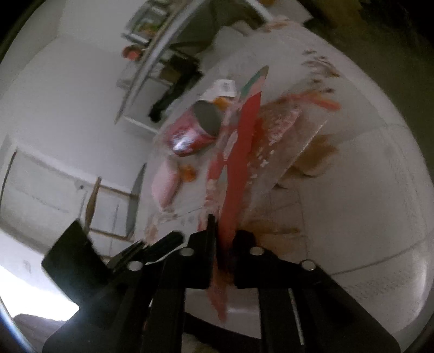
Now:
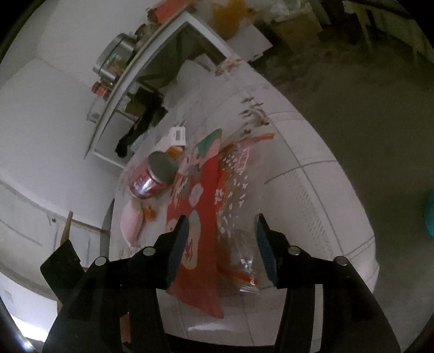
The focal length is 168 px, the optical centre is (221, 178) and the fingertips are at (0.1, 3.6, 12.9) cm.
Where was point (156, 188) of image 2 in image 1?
[200, 141]
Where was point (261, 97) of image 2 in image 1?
[322, 52]
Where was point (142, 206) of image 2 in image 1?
[180, 166]
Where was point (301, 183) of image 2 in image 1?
[388, 142]
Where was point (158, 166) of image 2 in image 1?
[203, 115]
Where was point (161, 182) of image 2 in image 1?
[206, 134]
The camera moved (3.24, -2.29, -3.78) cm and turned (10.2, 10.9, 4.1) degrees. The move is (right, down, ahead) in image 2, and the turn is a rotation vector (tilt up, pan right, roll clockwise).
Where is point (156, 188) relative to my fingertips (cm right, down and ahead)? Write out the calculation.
In image 1: (200, 141)
Lens distortion: small
Corrected for the turn = (200, 141) rotated by (-10.2, -10.9, -4.1) degrees = (166, 173)
Disparity in y = 173 - 188 = -15 px
Pixels from centre = 173 - 178 = -5 px
Depth = (focal length × move down - pixels from centre × move ahead) / disparity = (168 × (-2.29) - (-5) × (-3.78)) / (-15) = (-384.72 - 18.9) / (-15) = -403.62 / (-15) = 26.9 cm
Right of the camera ≈ -11.0 cm
Down from the camera ≈ 1.6 cm
From the fingertips = (right, down, depth) - fingertips = (-11.0, 1.6, 26.9) - (0.1, 3.6, 12.9) = (-11.1, -2.0, 14.0) cm
Would the fingertips close on that exact spot? no
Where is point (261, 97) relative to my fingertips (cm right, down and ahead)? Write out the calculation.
In image 1: (322, 52)
Lens distortion: too large to triangulate
Estimated depth ≈ 22.9 cm
Right of the camera ≈ 6.0 cm
Down from the camera ≈ -12.3 cm
From the fingertips = (right, down, depth) - fingertips = (6.0, -12.3, 22.9) - (0.1, 3.6, 12.9) = (5.9, -15.9, 10.0) cm
Would the fingertips close on that exact spot? no
